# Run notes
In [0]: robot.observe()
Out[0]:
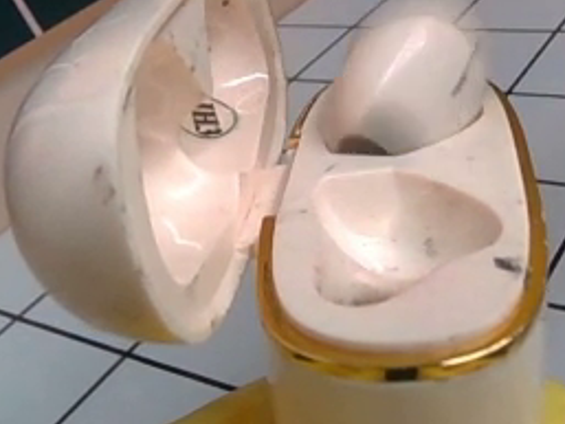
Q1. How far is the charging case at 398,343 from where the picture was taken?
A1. approximately 2.3 inches

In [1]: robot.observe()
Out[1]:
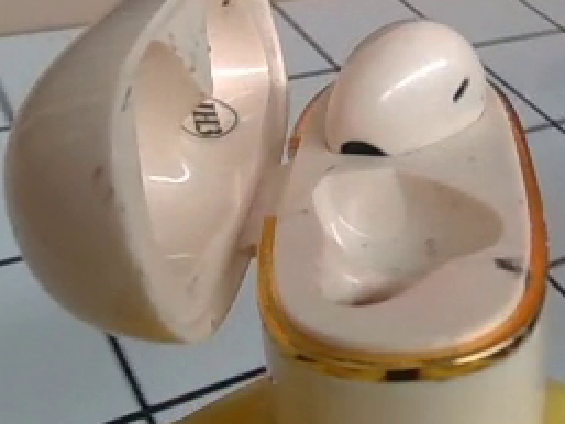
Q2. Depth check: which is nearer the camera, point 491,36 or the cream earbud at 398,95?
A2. the cream earbud at 398,95

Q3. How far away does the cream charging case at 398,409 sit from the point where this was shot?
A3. approximately 2.4 inches

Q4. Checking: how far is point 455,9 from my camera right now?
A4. approximately 25.2 inches

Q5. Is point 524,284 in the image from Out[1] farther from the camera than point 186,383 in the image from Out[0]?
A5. no

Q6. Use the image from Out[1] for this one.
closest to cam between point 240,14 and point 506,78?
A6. point 240,14

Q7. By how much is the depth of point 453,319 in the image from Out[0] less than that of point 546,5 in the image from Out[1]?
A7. 23.9 inches

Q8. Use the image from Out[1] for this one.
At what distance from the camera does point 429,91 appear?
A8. approximately 3.2 inches

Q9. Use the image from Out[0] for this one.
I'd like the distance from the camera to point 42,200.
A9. approximately 2.7 inches

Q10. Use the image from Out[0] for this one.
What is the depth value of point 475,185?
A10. approximately 2.9 inches

